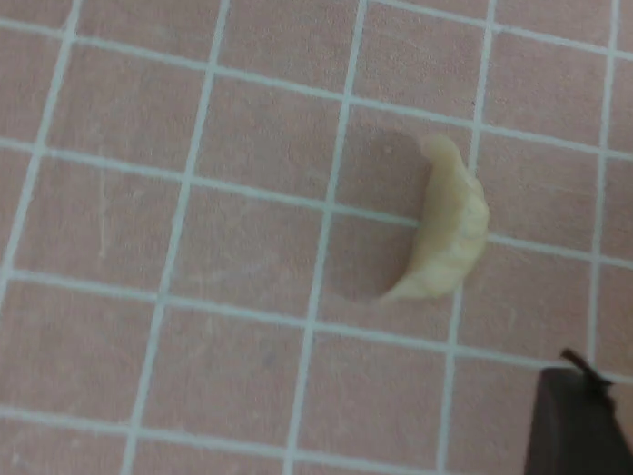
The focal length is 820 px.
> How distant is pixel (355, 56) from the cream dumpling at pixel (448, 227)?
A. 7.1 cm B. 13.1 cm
A
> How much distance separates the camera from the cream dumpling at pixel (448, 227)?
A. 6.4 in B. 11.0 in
B
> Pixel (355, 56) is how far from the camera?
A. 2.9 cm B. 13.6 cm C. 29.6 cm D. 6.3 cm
C
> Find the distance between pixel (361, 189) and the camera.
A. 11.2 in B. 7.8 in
A
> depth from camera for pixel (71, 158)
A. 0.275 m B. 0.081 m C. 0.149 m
A
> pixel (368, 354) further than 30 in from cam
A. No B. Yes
A
